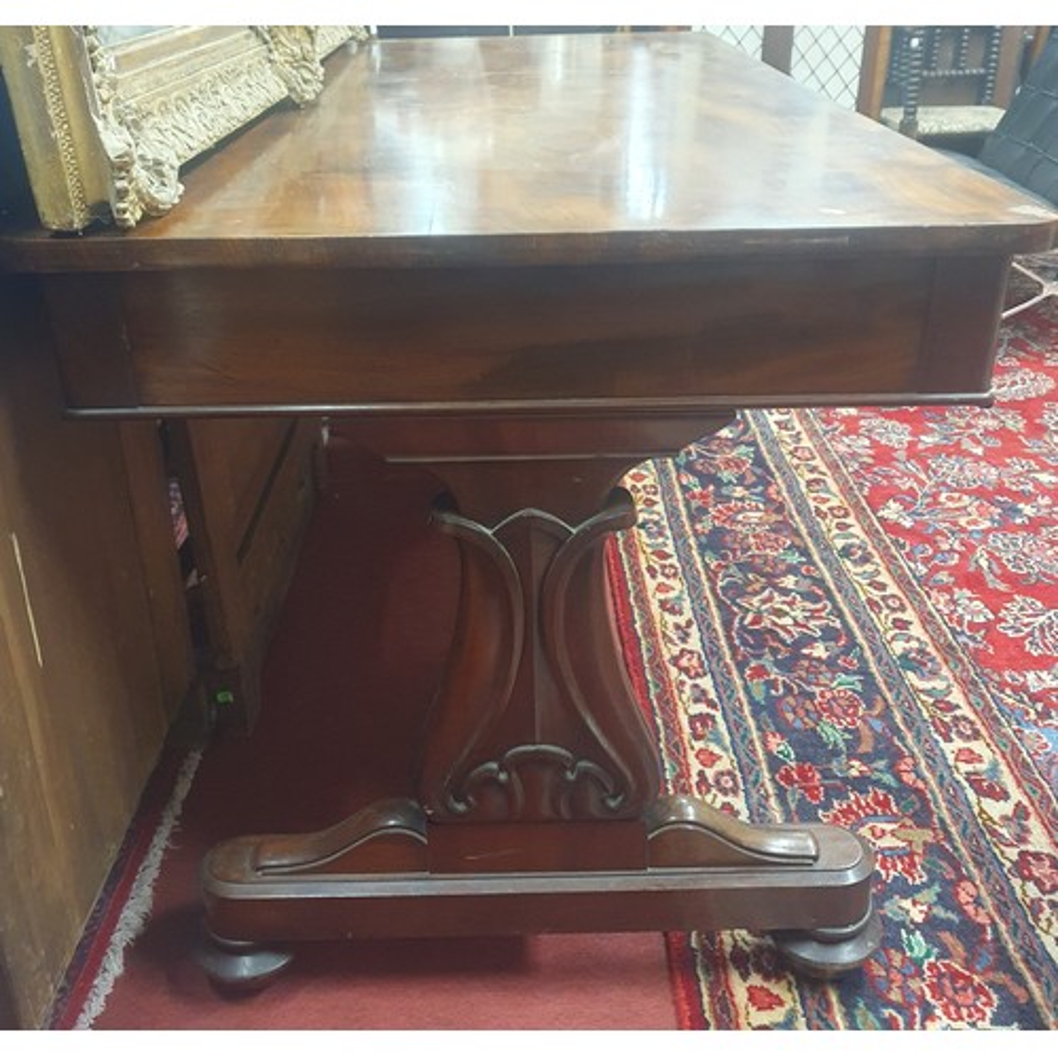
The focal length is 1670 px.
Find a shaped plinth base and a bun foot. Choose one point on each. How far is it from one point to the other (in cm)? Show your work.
Shaped plinth base: at (551, 900), depth ≈ 157.1 cm
Bun foot: at (830, 946), depth ≈ 159.0 cm
Offset across the image ≈ 27.0 cm
Depth offset = 159.0 - 157.1 = 1.9 cm
Distance = sqrt(offset across the image^2 + depth offset^2) = sqrt(27.0^2 + 1.9^2) = 27.1 cm
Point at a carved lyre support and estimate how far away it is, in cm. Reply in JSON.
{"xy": [540, 752], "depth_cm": 151.8}
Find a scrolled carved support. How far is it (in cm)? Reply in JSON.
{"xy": [534, 680], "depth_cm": 148.7}
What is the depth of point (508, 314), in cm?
128.0
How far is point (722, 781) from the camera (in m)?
1.862
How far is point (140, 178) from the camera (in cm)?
124.4
